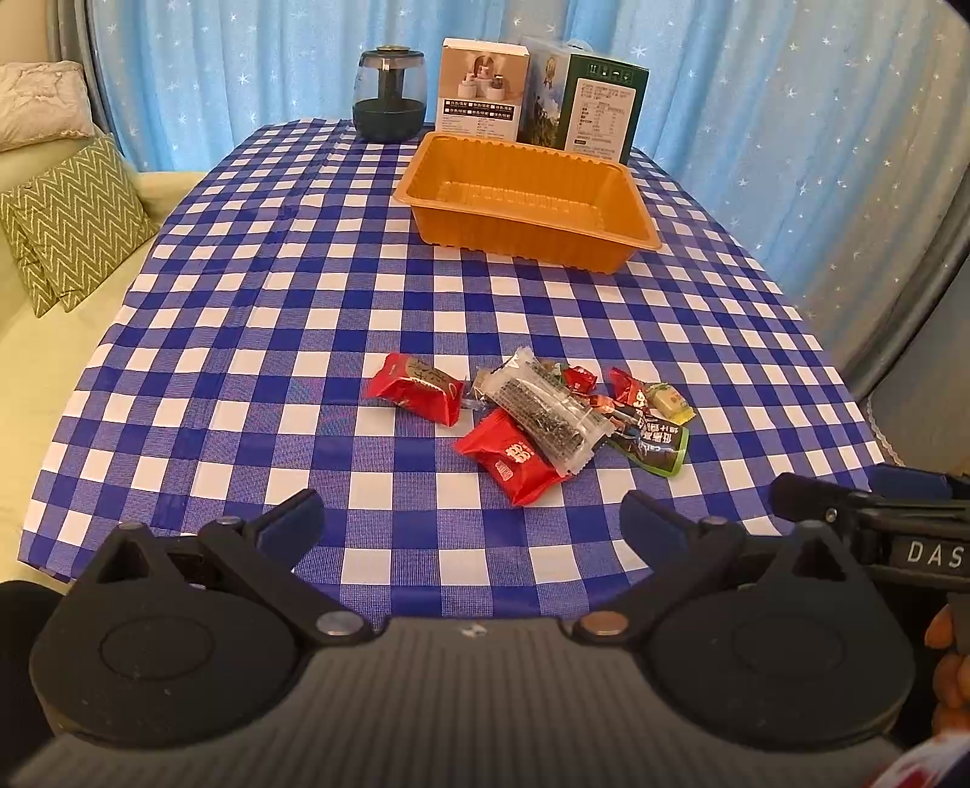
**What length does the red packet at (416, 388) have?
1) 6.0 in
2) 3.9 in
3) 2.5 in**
3

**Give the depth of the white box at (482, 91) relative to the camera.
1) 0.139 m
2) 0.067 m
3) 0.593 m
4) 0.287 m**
3

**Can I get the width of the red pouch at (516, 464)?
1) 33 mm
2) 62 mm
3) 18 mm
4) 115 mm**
1

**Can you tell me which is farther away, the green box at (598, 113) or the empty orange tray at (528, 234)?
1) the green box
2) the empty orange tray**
1

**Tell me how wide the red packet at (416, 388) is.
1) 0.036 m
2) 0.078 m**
1

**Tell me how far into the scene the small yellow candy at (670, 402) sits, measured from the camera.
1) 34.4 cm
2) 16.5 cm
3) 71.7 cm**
1

